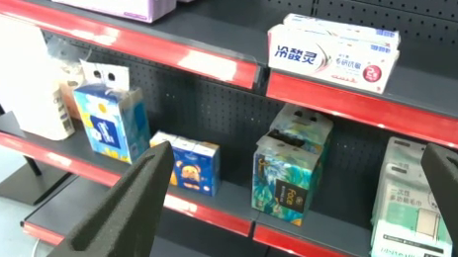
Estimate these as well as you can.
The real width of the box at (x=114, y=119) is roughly 149 mm.
